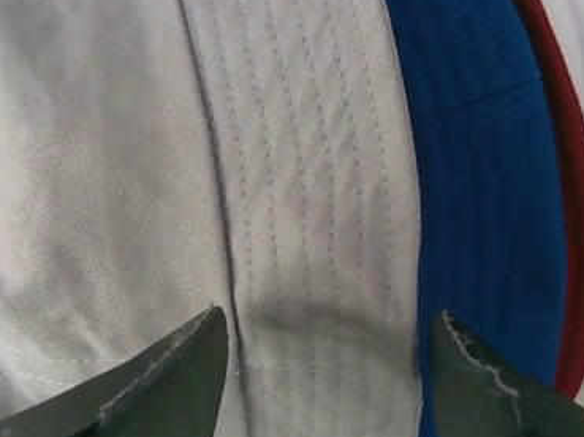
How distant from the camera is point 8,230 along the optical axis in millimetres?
159

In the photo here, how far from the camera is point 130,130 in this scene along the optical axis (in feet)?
0.519

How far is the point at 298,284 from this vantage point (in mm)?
152

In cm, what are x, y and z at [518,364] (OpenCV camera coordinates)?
(6.5, 4.2, 17.2)

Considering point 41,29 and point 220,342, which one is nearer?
point 220,342

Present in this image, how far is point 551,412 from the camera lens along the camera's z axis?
3.16 inches

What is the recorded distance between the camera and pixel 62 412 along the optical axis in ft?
0.280

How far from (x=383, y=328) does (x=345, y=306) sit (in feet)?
0.035

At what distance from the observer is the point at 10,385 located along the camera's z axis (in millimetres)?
183

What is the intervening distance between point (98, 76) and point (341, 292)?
0.264ft

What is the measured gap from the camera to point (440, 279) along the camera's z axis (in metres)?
0.164

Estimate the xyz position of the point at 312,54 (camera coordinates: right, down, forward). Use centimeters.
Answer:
(0.5, -3.9, 15.1)

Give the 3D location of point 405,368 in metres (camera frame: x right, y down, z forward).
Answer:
(0.029, 0.038, 0.152)

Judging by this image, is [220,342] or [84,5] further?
[84,5]

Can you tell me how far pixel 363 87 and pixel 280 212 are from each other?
0.116ft

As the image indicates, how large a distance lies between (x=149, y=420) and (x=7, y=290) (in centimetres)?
7.8

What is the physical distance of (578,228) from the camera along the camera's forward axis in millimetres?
164

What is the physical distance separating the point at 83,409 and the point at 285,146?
0.082 m

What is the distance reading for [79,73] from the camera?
0.162 meters

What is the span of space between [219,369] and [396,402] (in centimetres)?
4.8
